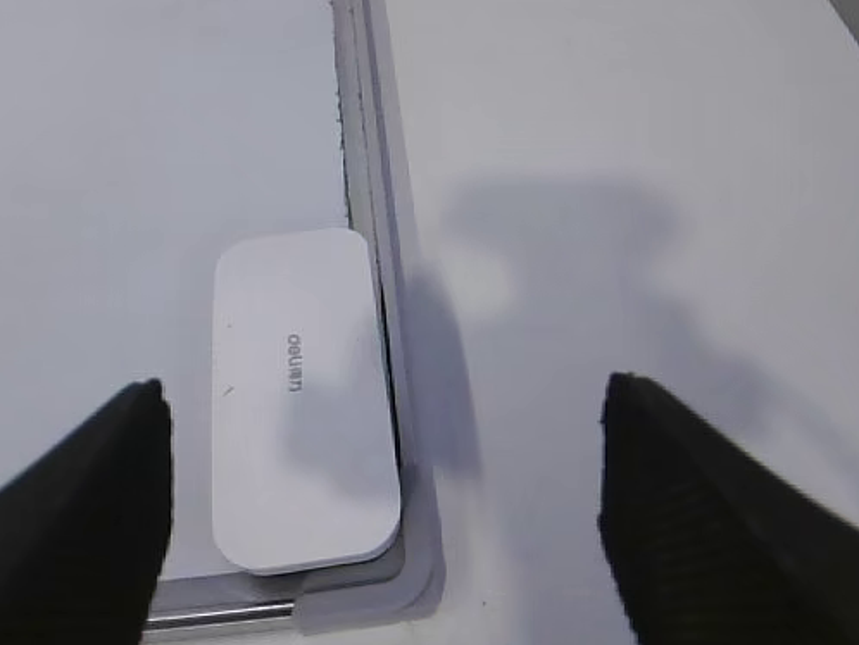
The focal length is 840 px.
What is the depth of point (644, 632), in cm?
10.4
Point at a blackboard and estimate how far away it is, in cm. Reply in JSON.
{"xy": [92, 78], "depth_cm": 44.5}
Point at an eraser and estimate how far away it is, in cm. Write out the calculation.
Pixel: (304, 400)
Edge pixels: (212, 410), (389, 392)
Apparent span = sqrt((389 - 212)**2 + (410 - 392)**2) = 178 px
Actual span ~ 6.1 cm
Distance = focal length * actual span / apparent span = 840 * 6.1 / 178 = 28.8 cm
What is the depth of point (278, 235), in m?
0.343
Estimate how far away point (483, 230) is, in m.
0.379
